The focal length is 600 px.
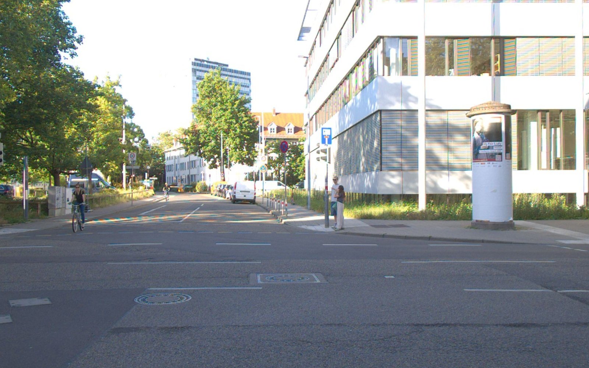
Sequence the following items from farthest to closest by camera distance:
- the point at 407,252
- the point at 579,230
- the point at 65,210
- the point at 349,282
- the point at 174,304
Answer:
the point at 65,210 > the point at 579,230 > the point at 407,252 > the point at 349,282 > the point at 174,304

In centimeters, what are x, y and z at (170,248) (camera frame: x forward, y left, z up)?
(1474, 310, -153)

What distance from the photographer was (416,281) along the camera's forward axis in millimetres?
9497

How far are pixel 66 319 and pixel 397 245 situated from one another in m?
10.7

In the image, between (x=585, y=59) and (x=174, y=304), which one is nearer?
(x=174, y=304)

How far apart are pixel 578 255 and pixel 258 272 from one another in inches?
302

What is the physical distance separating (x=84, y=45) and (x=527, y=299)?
27162 millimetres

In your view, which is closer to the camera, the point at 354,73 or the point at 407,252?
the point at 407,252

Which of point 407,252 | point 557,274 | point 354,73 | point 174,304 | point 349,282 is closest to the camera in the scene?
point 174,304

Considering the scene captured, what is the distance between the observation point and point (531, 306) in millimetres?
7669

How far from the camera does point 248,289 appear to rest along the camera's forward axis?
8716 mm

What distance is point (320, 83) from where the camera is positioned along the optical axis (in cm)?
6164

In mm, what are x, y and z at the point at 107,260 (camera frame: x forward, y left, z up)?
(12287, 3888, -1531)

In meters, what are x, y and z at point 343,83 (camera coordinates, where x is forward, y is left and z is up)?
(45.98, -3.75, 7.37)

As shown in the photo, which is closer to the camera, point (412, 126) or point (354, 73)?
point (412, 126)

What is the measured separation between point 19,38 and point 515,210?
20.0 metres

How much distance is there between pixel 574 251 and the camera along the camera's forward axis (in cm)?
1467

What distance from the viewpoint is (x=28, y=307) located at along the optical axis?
7.64 m

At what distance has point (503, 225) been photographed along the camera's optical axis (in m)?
20.6

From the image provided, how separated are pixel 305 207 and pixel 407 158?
7605mm

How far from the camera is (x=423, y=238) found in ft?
61.0

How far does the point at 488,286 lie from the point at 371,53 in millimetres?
27018

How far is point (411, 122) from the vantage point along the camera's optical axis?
31894 mm
